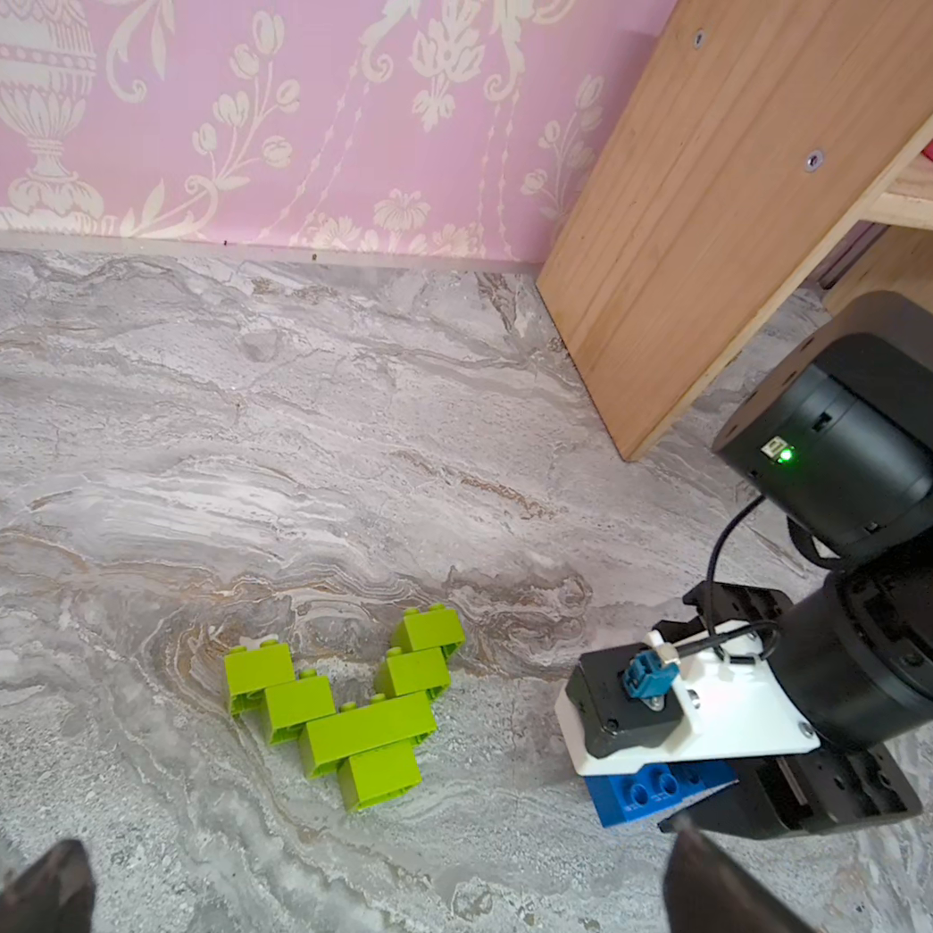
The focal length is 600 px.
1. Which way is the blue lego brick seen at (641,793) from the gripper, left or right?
To reach the blue lego brick seen at (641,793), the hand has to go right.
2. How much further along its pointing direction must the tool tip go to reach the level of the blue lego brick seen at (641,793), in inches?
Depth-wise, along the approach, the blue lego brick seen at (641,793) lies in front of the fingers by 5.2 in.
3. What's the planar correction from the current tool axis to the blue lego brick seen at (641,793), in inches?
To line the gripper up with the blue lego brick seen at (641,793) in its own frame, it should move 4.7 in right and 5.6 in down.
